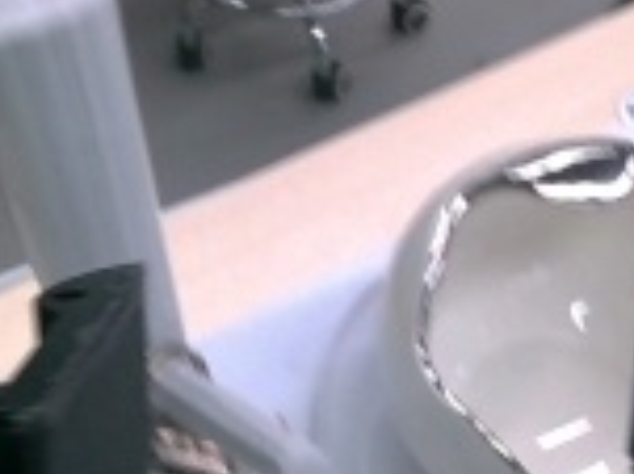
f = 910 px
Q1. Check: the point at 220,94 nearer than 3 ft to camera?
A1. No

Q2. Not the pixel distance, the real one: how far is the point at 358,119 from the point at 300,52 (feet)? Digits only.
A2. 0.6

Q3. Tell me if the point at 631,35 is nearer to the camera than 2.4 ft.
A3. Yes

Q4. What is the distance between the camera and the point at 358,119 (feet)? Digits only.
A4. 4.7

